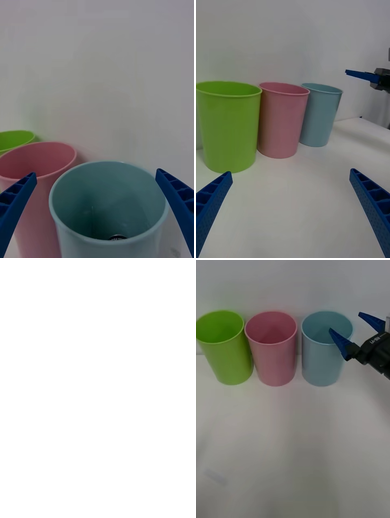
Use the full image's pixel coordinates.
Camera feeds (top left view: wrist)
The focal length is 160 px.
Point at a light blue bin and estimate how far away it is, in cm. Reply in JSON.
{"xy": [80, 237], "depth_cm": 16.0}
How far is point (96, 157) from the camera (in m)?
0.364
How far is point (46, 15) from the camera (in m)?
0.346
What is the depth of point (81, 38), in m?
0.309
